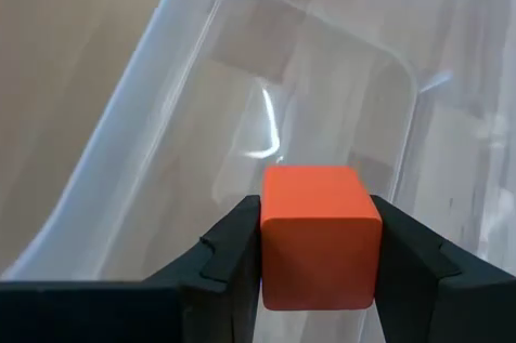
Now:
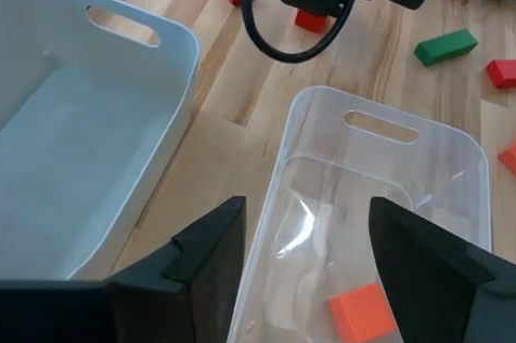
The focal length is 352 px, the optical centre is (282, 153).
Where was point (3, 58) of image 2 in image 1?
out of view
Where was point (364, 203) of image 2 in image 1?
[338, 76]
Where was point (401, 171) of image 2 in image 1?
[401, 33]
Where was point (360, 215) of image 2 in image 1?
[330, 94]
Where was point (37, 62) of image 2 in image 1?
out of view
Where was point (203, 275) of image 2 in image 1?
on the gripper
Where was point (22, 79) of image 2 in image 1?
out of view
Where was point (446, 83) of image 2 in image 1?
out of view
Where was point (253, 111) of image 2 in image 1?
out of view
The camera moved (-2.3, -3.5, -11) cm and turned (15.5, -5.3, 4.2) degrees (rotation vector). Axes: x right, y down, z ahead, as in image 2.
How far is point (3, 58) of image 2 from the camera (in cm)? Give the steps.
In image 1: out of view, so can't triangulate
Depth by eye ≈ 24.4 cm
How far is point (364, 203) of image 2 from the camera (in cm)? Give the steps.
In image 1: (338, 76)
Lens distortion: small
With the camera's turn undone = (338, 76) rotated by (-15.5, 5.3, -4.2) degrees = (368, 167)
Shift in y = 167 − 203 = -36 px
Pixels from centre = 167 − 153 = 14 px
Depth = (focal length × move down − pixels from centre × move ahead) / shift = (352 × (-3.5) − 14 × (-11)) / (-36) = (-1232 − (-154)) / (-36) = -1078 / (-36) = 29.9 cm
